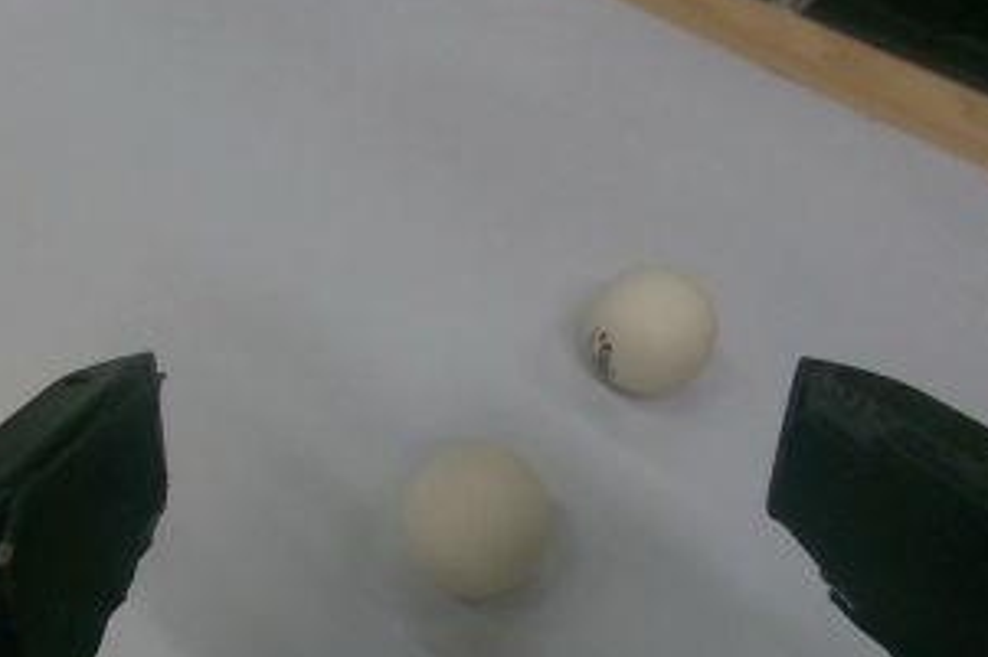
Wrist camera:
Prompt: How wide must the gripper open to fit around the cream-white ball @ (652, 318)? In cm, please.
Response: About 3.6cm across.

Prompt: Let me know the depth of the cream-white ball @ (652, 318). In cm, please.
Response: Close to 21.2cm.

